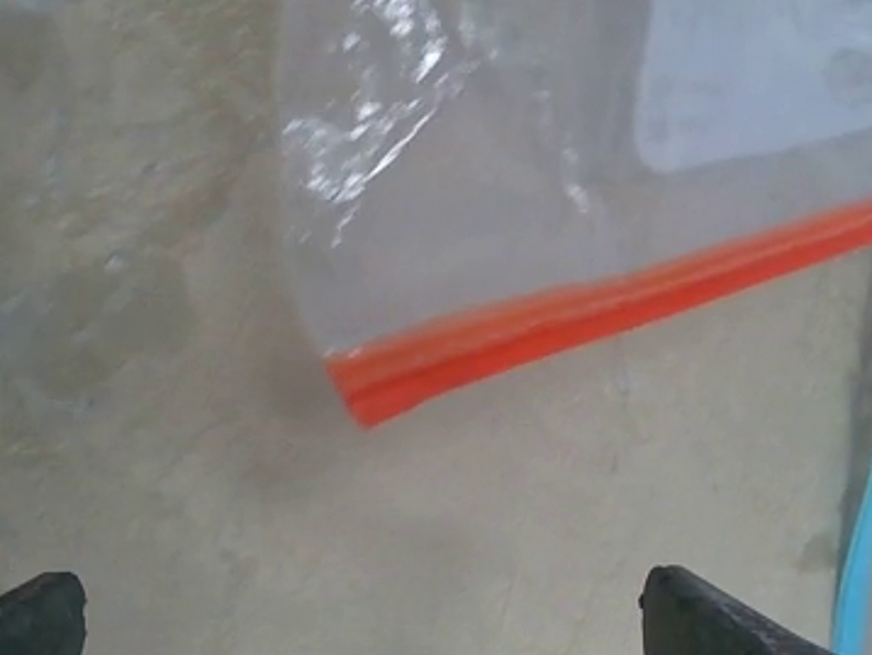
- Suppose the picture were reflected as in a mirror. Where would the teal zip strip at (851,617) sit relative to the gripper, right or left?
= left
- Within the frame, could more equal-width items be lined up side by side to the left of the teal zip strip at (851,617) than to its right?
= yes
